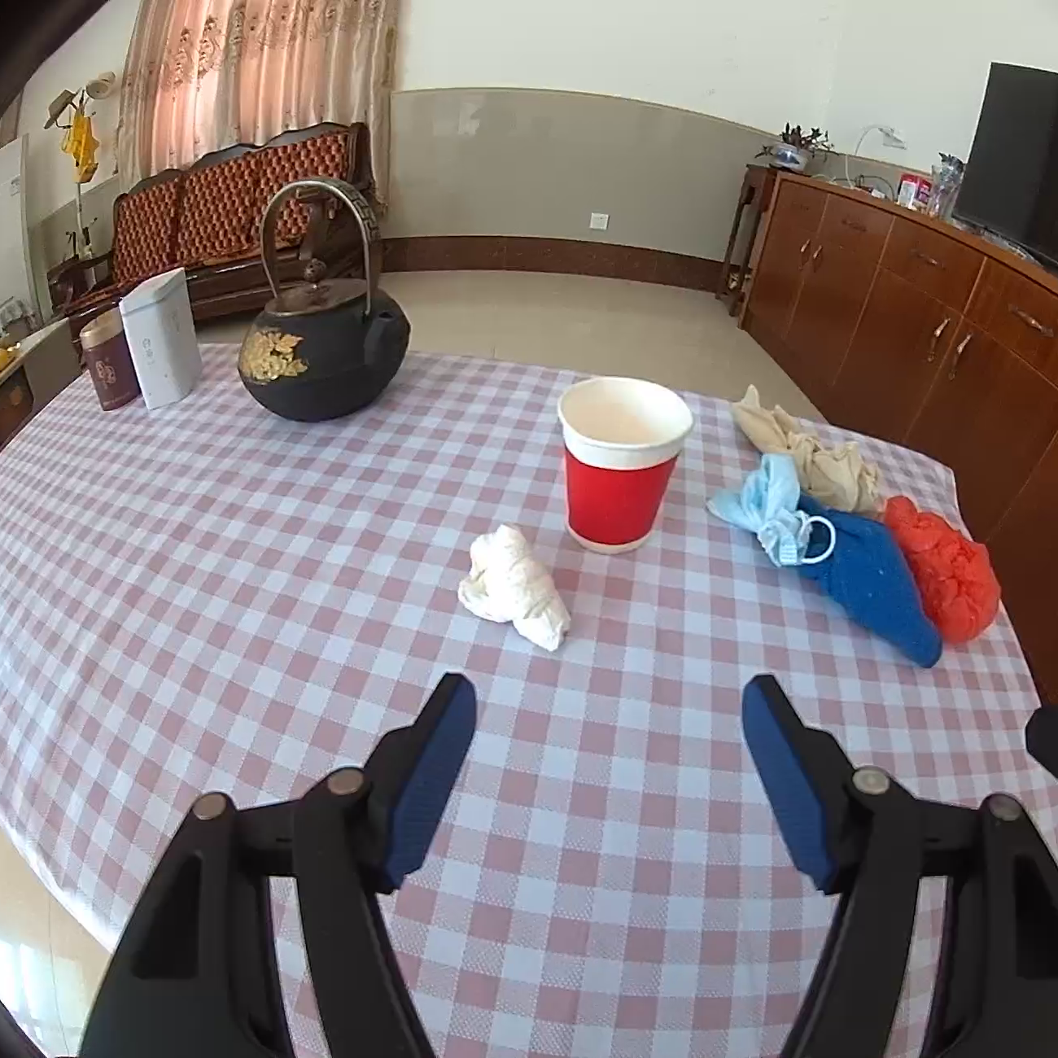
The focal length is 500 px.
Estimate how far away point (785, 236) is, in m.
1.537
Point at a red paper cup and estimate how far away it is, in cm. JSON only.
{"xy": [624, 427], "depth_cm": 25.7}
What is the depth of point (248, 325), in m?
1.528
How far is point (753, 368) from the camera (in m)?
1.669
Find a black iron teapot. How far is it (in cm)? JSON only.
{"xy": [321, 351], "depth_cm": 28.5}
